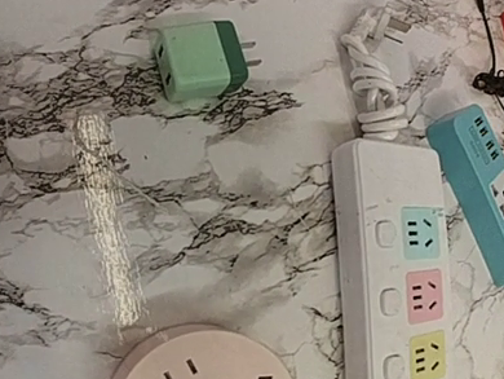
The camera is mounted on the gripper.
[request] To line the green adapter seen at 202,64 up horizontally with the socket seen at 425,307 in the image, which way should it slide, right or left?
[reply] right
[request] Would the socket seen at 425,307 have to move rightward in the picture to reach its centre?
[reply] no
